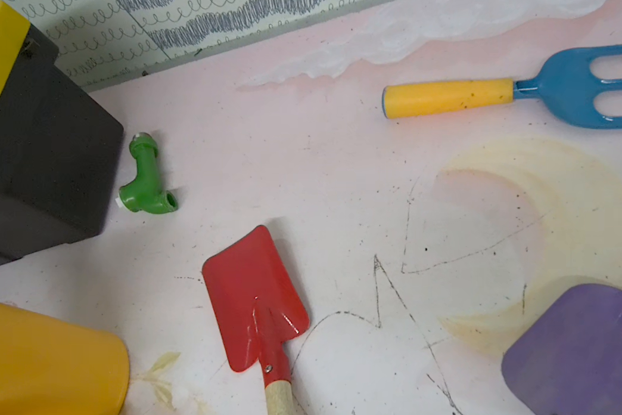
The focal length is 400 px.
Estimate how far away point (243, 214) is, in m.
0.36
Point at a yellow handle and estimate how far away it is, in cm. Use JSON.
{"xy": [410, 100], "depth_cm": 32.5}
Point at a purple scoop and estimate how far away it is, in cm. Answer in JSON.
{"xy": [600, 366], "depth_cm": 21.8}
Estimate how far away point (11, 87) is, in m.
0.34
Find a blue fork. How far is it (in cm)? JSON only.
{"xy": [568, 87], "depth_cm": 29.5}
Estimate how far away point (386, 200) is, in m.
0.32
